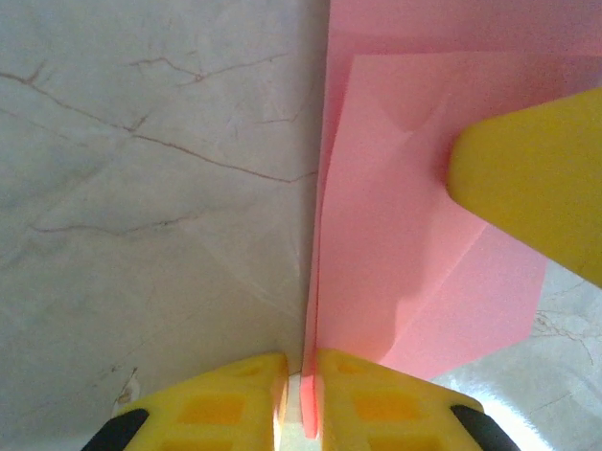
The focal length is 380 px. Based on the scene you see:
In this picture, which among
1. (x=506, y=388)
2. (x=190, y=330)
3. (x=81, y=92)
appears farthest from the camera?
(x=506, y=388)

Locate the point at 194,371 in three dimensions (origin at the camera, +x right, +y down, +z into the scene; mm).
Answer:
(-23, 32, 81)

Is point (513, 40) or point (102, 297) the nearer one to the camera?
point (102, 297)

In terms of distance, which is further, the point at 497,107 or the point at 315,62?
the point at 497,107

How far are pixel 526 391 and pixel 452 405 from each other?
4.96 inches

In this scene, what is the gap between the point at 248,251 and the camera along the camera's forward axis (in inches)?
3.07

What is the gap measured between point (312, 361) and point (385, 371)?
0.025m

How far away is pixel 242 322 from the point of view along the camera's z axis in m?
0.083

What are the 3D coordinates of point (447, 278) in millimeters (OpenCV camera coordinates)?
(41, 15, 106)

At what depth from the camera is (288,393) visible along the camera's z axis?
3.74 inches

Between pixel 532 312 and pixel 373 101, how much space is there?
0.362ft

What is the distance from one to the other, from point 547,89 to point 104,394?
0.130 meters

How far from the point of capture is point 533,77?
0.321 feet

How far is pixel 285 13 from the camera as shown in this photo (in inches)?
2.60

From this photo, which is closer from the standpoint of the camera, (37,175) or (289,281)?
(37,175)

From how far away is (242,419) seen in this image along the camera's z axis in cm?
6.0

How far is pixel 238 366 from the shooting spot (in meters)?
0.079

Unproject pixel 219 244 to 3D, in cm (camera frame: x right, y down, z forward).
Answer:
(-1.6, 0.4, 7.4)

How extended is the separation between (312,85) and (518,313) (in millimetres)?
113

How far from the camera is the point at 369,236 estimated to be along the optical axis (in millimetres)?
89

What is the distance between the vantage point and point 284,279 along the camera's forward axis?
0.276 feet

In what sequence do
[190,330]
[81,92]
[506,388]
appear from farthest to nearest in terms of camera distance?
1. [506,388]
2. [190,330]
3. [81,92]
